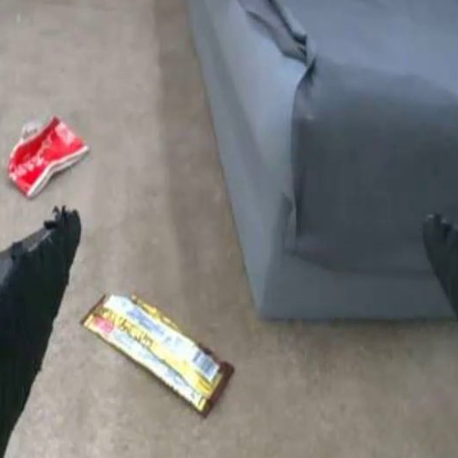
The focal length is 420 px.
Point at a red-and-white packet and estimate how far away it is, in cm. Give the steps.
Position in the image: (50, 149)
Edges: (10, 176), (70, 129)
Size in the image = √((70 - 10)² + (176 - 129)²) = 76 px
Real size ≈ 14.7 cm
Distance from the camera = focal length · real size / size in the image = 420 · 14.7 / 76 = 81.2 cm
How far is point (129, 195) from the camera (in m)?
0.804
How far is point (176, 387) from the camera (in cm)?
54.5
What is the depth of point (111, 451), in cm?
48.6
